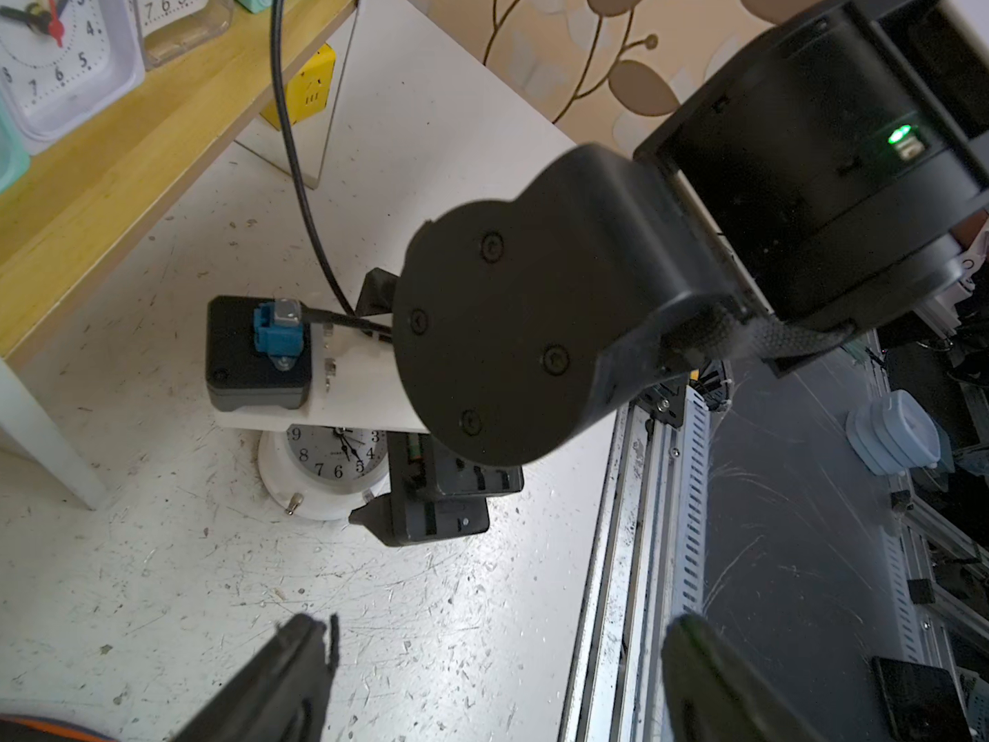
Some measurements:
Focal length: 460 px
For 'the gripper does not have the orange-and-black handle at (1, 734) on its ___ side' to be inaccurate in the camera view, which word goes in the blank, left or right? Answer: left
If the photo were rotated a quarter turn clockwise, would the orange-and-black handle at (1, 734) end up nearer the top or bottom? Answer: top
